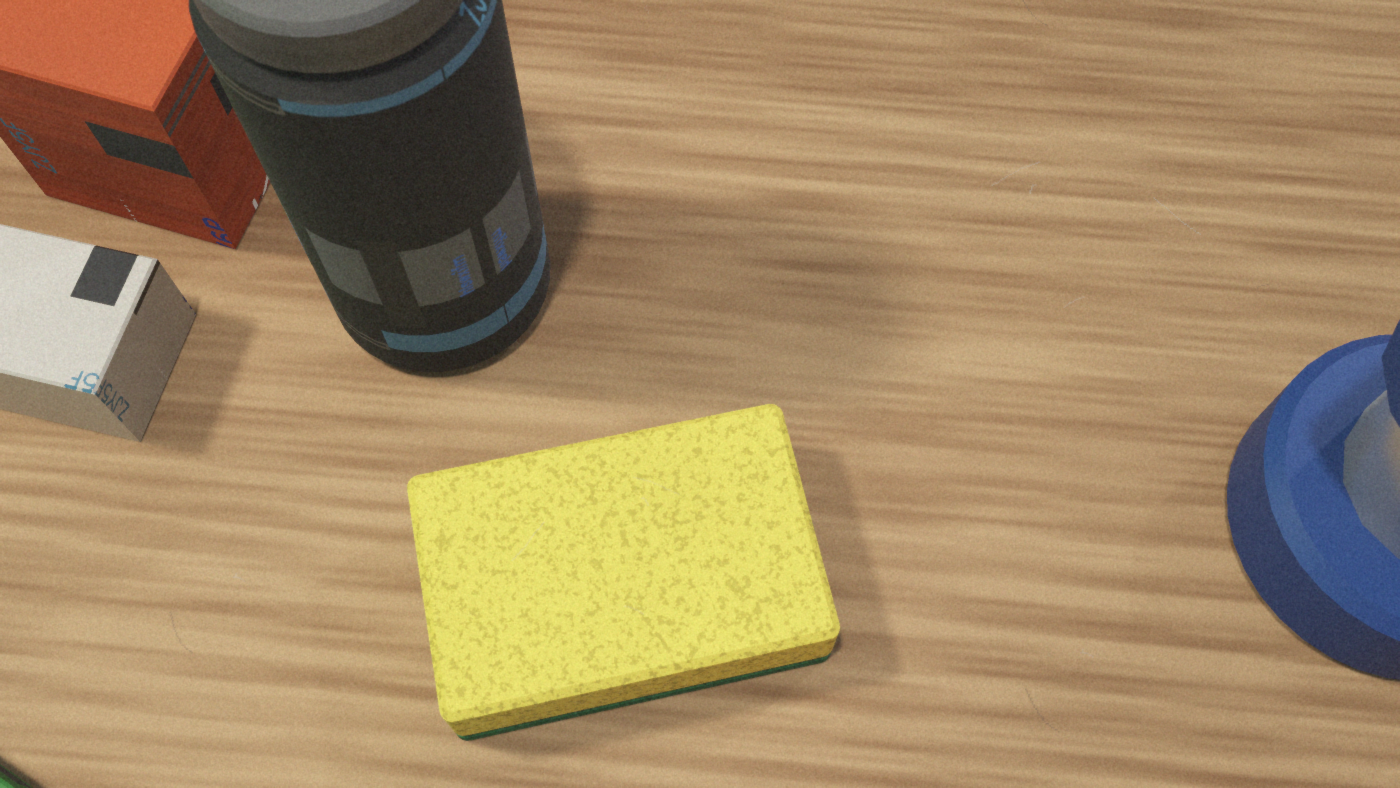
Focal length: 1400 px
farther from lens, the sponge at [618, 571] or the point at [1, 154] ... The point at [1, 154]
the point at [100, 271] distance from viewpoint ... 37 cm
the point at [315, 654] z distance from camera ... 37 cm
